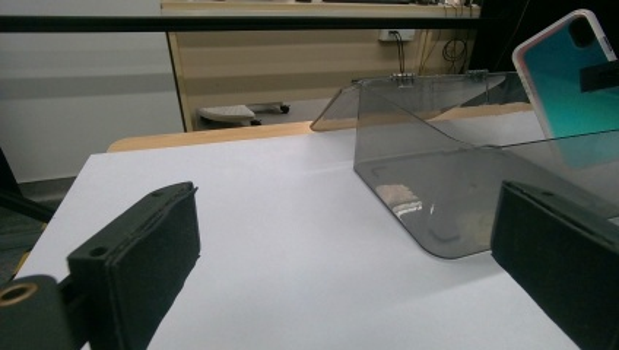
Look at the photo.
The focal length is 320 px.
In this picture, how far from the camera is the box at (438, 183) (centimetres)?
That's 22.4 centimetres.
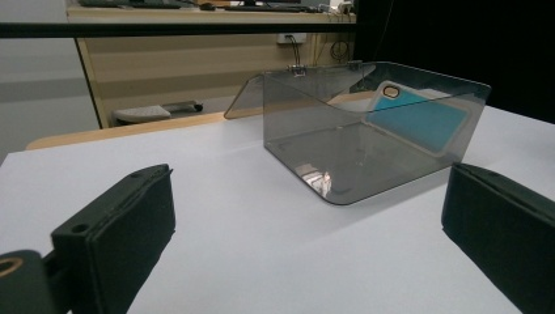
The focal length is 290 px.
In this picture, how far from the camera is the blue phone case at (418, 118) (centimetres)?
That's 27.1 centimetres.
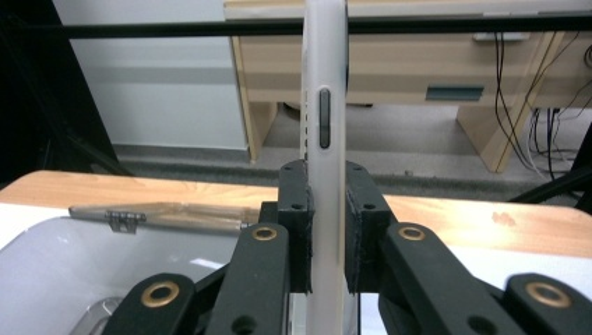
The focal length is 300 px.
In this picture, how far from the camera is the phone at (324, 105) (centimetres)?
That's 8.4 centimetres.
